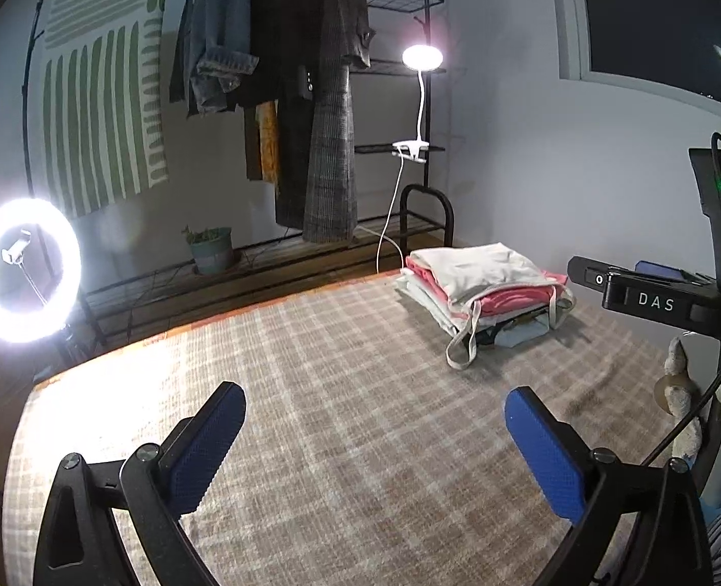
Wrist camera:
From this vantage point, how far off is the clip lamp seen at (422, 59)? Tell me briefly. About 676 mm from the camera.
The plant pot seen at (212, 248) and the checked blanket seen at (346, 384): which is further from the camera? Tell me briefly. The plant pot is deeper.
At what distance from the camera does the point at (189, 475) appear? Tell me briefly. 62 mm, roughly.
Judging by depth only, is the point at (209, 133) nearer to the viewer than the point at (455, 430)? nope
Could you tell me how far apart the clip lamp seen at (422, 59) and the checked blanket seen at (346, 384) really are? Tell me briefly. About 832 mm apart.
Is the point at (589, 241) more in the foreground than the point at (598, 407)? nope
